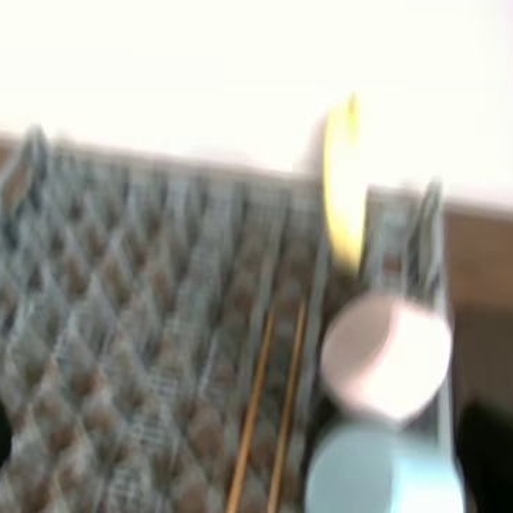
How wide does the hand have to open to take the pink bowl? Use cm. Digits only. 10.6
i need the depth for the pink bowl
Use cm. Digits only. 36.4
